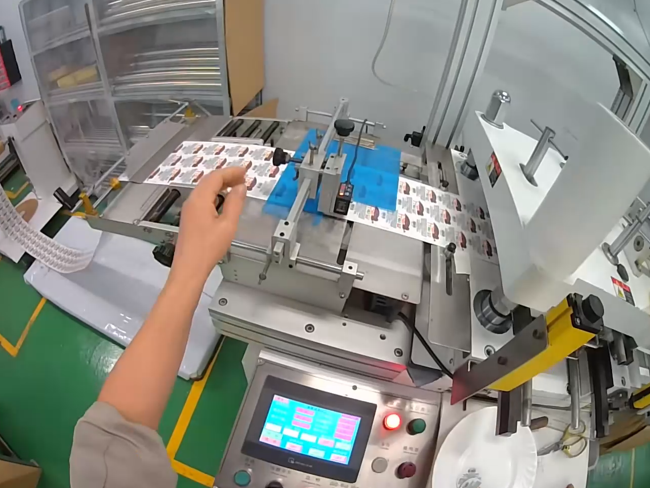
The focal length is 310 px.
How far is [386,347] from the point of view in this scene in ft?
1.59

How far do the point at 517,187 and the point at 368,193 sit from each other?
282mm

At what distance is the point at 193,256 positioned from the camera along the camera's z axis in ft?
0.95

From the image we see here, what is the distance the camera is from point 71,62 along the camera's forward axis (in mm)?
1174

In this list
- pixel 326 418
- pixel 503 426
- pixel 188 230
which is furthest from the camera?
pixel 326 418

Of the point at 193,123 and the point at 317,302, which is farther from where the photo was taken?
the point at 193,123

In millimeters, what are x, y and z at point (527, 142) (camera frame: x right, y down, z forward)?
(503, -258, 620)

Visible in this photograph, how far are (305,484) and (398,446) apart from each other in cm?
17.5

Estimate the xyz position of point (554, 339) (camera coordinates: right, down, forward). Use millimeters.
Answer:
(231, 86, 236)

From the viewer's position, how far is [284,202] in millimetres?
550

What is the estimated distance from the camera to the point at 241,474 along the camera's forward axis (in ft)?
1.27

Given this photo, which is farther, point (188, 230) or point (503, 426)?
point (503, 426)

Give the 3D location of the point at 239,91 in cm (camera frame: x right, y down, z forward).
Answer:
(-36.6, -69.2, 124.9)

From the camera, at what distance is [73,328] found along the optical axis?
1.28 metres

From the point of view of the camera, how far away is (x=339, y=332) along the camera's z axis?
48.8 cm

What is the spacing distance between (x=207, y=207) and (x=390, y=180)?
0.43 m

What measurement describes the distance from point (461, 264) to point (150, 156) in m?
0.70

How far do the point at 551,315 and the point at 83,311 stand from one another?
1.91 m

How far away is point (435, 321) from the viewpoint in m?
0.43

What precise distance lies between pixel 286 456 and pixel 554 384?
53.9 centimetres

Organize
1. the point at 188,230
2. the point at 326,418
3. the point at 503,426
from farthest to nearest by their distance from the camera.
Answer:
the point at 326,418
the point at 503,426
the point at 188,230

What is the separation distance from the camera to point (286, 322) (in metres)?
0.48

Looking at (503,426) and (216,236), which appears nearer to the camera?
(216,236)
